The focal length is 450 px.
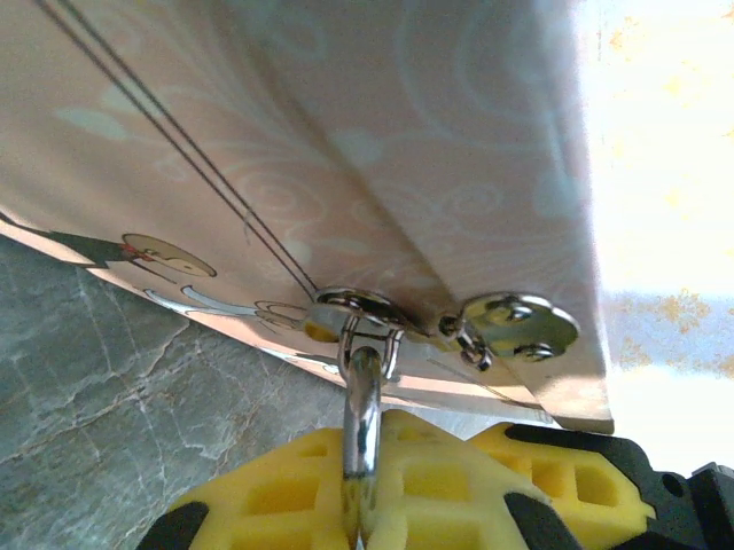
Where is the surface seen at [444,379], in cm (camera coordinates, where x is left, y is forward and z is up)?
(-1.8, 10.0, -2.3)

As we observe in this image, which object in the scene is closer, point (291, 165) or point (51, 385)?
point (291, 165)

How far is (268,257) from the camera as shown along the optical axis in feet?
0.202

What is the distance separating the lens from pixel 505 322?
62mm

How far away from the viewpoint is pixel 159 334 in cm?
10.4

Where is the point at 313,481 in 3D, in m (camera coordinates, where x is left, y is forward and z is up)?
(0.007, 0.070, -0.032)

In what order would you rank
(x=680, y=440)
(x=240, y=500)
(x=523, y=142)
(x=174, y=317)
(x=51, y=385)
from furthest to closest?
(x=680, y=440)
(x=174, y=317)
(x=51, y=385)
(x=240, y=500)
(x=523, y=142)

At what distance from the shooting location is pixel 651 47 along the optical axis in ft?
1.916

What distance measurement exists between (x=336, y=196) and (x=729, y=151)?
0.684 meters

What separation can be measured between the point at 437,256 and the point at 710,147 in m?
0.673

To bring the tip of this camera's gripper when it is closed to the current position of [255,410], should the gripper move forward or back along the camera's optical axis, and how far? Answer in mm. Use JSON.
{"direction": "forward", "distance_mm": 38}

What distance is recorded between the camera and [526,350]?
2.72 inches

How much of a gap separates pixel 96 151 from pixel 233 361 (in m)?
0.086

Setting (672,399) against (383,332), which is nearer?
(383,332)

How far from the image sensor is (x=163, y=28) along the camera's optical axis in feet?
0.105

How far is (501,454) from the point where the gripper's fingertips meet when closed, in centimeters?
5.3

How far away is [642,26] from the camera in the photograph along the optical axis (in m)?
0.589

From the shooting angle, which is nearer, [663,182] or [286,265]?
[286,265]

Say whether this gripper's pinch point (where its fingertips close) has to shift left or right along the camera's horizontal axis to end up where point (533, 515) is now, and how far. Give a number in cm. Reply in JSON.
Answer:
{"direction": "right", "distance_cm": 2.1}

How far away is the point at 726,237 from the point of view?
0.543 m

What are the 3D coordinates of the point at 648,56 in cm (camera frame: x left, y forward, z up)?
(-37.7, 58.6, 28.8)

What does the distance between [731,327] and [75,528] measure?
67.7 cm

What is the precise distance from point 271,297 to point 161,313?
4.3cm

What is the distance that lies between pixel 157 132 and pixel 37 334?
0.062 meters

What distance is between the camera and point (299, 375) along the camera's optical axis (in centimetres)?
14.9

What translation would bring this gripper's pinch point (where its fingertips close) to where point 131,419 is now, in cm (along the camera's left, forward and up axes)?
(5.2, 0.5, 0.3)

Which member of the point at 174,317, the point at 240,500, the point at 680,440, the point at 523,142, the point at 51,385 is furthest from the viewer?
the point at 680,440
